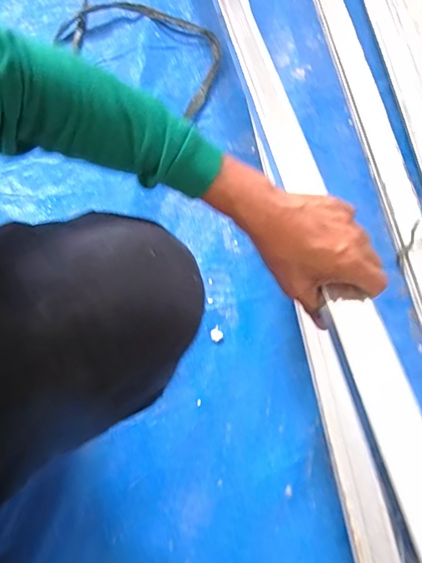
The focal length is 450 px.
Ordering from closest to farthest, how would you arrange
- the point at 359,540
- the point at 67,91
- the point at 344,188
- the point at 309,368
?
the point at 67,91 < the point at 359,540 < the point at 309,368 < the point at 344,188

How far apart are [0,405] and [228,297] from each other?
0.443 meters

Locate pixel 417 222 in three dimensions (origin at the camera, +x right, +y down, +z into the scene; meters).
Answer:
(0.322, -0.100, 0.716)

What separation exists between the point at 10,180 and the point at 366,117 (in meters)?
0.659

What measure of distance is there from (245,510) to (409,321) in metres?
0.355

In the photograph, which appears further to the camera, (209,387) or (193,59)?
(193,59)

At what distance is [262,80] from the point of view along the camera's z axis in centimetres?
58.3

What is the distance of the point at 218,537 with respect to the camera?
64.3 cm

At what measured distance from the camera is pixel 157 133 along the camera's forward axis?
1.165 feet

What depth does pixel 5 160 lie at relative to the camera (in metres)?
0.746

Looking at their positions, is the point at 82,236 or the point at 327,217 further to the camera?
the point at 327,217

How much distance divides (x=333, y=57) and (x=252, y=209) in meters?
0.626

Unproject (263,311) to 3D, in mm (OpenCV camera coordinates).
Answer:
(79, 37, 712)

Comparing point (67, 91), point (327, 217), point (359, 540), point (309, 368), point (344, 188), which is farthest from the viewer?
point (344, 188)

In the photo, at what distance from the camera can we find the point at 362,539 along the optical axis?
0.618m

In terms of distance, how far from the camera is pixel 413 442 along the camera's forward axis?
453 mm

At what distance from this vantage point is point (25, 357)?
304 millimetres

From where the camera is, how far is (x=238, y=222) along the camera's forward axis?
405 millimetres

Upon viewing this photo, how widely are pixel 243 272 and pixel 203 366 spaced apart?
0.511 feet

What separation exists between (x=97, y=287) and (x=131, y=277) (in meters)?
0.024

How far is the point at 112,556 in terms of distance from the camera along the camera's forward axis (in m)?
0.621

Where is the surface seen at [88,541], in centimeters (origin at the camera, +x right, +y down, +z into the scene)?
(-15.3, 30.4, 61.8)

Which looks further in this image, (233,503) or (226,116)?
(226,116)
